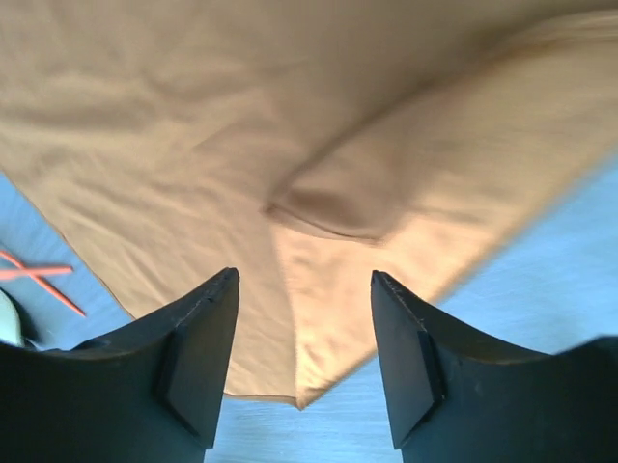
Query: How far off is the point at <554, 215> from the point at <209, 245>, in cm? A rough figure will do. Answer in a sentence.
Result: distance from the point at <209, 245> to the point at <554, 215> is roughly 22 centimeters
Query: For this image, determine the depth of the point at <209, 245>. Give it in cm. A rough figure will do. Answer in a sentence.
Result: Measured from the camera, the point at <209, 245> is 28 centimeters away.
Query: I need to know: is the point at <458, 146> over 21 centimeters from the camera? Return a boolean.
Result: false
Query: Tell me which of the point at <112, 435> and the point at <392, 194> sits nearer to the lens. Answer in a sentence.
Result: Looking at the point at <112, 435> and the point at <392, 194>, what sits nearer the lens is the point at <112, 435>.
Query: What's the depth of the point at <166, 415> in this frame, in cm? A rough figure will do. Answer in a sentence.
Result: The range from the camera to the point at <166, 415> is 8 centimeters.
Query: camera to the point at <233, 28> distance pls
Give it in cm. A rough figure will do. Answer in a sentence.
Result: From the lens, the point at <233, 28> is about 18 centimeters away.
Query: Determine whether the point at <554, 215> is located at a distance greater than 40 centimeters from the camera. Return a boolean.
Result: false
